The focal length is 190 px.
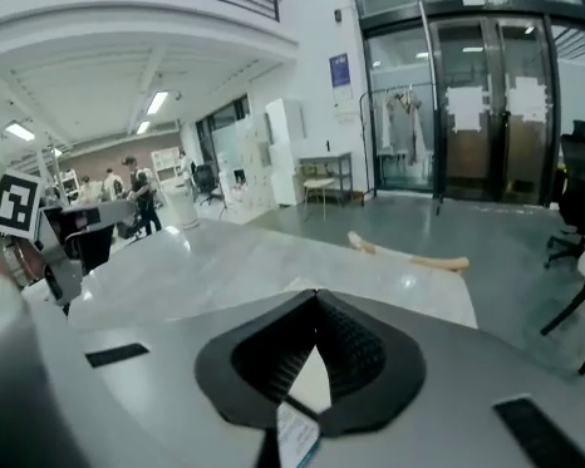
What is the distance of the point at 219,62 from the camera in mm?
2358

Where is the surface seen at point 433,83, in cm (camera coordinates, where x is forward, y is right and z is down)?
(148.3, 170.7, -180.4)

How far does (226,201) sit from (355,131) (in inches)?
139.89

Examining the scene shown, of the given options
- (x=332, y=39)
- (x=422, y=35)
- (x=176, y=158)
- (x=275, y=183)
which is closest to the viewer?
(x=422, y=35)

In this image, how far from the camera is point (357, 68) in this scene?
179.1cm

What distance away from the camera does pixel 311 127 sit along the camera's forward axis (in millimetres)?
2659

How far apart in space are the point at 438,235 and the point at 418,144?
3.273ft

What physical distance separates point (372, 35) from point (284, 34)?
50.13 inches

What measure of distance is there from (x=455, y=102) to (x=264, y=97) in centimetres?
314.2

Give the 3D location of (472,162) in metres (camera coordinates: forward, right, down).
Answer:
(1.693, 2.313, -0.843)

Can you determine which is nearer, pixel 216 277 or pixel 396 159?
pixel 216 277

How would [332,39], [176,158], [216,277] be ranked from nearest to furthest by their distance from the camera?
[216,277], [332,39], [176,158]

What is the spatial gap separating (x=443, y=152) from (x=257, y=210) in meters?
3.273

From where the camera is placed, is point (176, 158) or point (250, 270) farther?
point (176, 158)

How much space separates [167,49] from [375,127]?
2.946 metres

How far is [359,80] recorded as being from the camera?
1.867 meters

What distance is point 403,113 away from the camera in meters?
1.840

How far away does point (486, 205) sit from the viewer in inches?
66.97

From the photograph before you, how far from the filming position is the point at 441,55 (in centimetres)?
125.3

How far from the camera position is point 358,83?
6.212 feet

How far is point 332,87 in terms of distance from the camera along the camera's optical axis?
213.3cm

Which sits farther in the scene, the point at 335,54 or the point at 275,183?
the point at 275,183

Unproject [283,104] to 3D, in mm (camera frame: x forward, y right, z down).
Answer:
(2416, -186, -1887)
